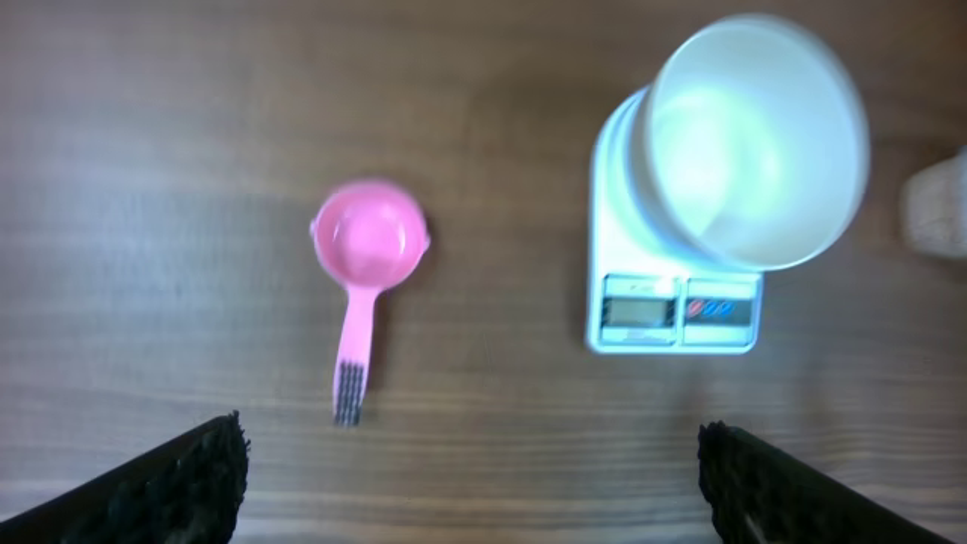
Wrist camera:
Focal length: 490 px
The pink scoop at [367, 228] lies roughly 28.4 cm from the fingertips.
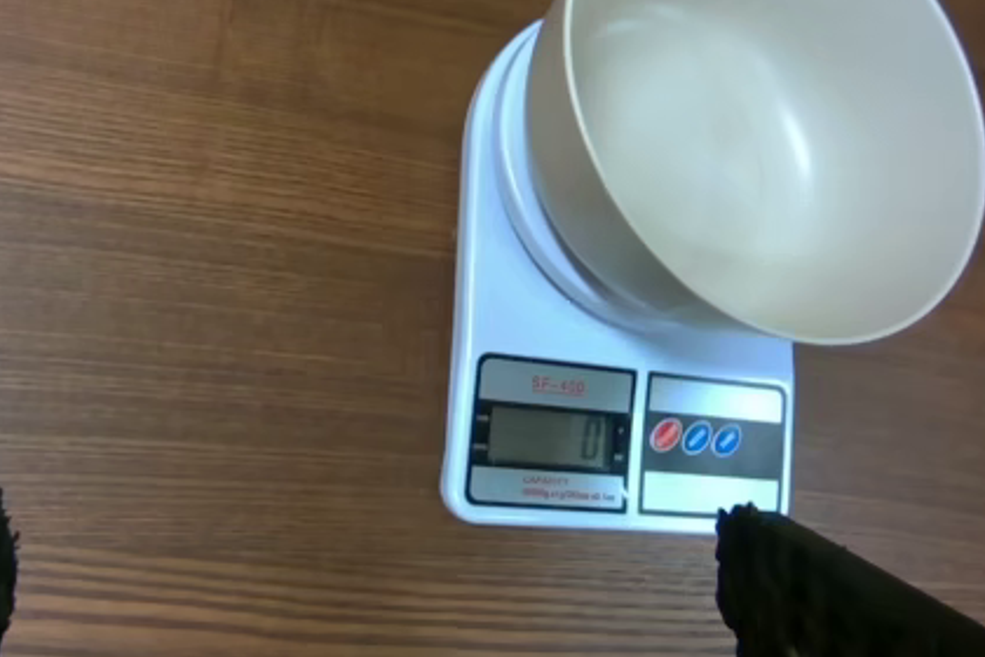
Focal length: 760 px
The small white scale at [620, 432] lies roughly 22.1 cm from the fingertips.
